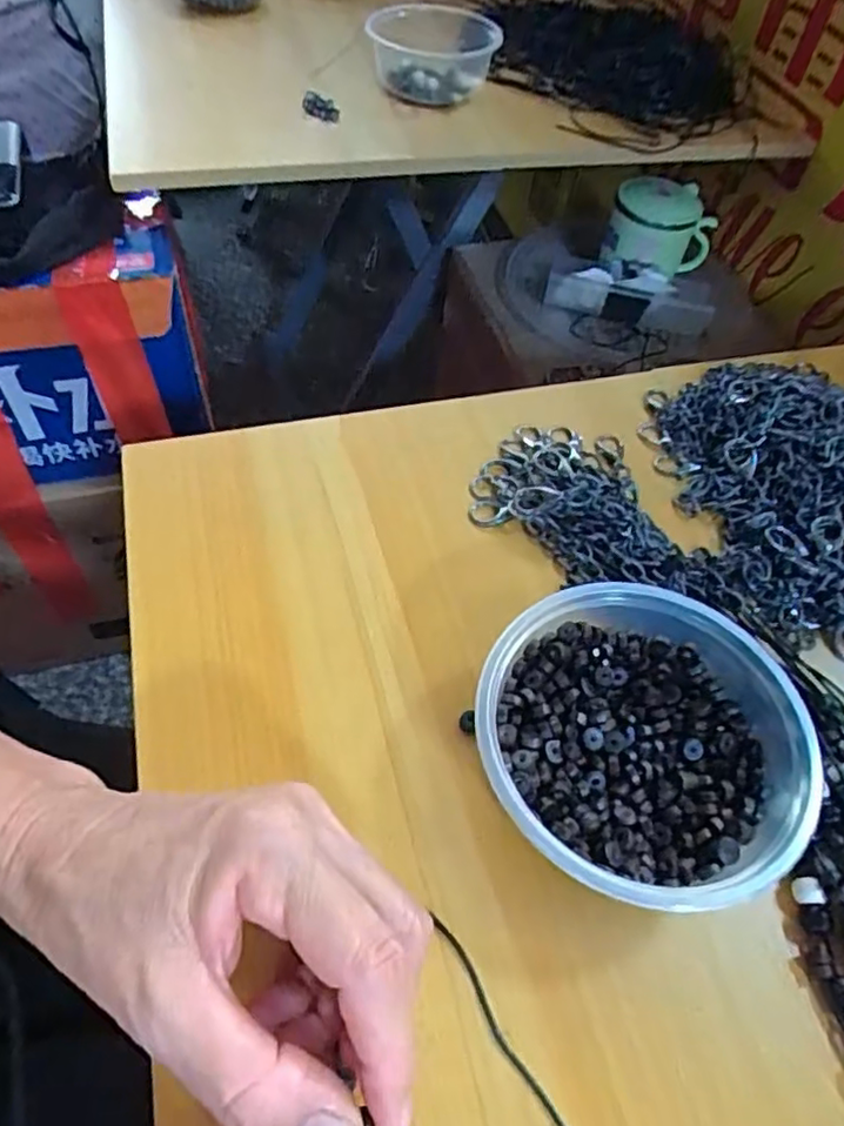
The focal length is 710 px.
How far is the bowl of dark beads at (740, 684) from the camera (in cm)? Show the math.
Edge pixels: (477, 747), (820, 747)
Physical size: about 12.4 cm
Size in the image = 820 - 477 = 343 px
Distance from the camera = focal length * physical size / size in the image = 710 * 12.4 / 343 = 25.7 cm
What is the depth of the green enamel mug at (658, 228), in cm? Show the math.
Edge pixels: (613, 206), (717, 227)
Physical size: about 10.3 cm
Size in the image = sqrt((717 - 613)^2 + (227 - 206)^2) = 106 px
Distance from the camera = focal length * physical size / size in the image = 710 * 10.3 / 106 = 69.0 cm
